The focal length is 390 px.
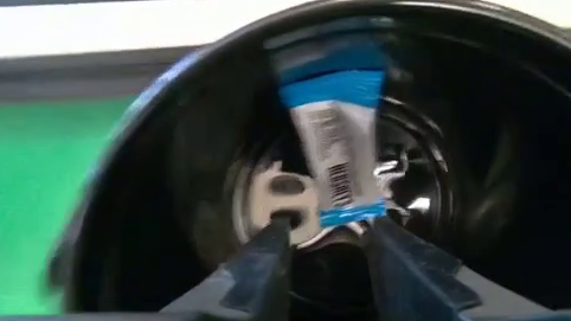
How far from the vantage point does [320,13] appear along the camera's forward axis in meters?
0.084

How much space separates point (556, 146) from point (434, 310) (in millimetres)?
75

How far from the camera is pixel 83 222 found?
0.274 feet

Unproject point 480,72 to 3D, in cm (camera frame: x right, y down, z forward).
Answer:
(5.4, -2.4, 10.6)

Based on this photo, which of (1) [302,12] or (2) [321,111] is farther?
(2) [321,111]

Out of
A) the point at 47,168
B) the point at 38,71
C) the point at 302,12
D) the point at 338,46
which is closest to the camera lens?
the point at 302,12

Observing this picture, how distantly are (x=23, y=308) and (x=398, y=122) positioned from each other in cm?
22.6

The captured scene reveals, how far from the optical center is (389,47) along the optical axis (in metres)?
0.106

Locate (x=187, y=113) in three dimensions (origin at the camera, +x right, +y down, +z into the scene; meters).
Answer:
(-0.025, -0.012, 0.102)

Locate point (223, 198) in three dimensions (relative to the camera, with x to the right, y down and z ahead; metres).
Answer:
(-0.024, 0.015, 0.149)

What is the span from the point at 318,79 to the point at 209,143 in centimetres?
4.1

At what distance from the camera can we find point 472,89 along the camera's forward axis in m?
0.115

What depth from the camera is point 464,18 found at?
83 mm

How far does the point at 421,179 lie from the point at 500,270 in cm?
4.5

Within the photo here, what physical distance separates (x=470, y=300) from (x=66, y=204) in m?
0.208

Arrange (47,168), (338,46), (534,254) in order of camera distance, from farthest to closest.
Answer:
(47,168), (534,254), (338,46)

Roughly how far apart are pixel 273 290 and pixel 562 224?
10.2 cm

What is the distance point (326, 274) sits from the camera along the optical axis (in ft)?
0.588

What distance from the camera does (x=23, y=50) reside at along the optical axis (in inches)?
7.21

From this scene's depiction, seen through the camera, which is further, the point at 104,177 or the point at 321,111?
the point at 321,111

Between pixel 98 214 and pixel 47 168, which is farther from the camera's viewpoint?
pixel 47 168

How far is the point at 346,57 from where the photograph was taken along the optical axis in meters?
0.113

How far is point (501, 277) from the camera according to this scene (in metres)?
0.139
